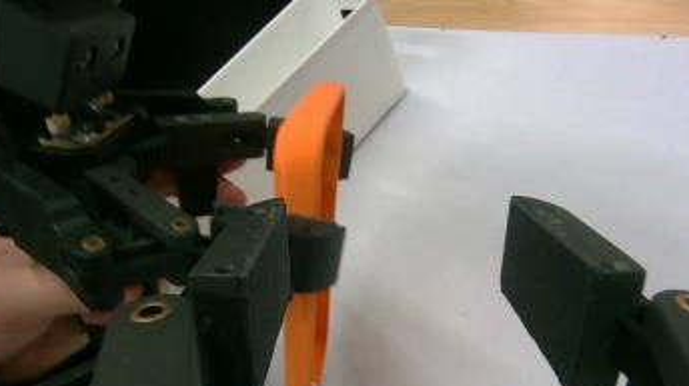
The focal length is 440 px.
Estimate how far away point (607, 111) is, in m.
0.293
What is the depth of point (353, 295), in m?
0.296
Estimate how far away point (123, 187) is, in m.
0.133
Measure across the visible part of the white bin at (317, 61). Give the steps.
True size ≈ 13.9 cm
Opposite edges: (250, 40), (403, 82)
Size in pixels = √((403 - 250)² + (82 - 40)²) = 159 px
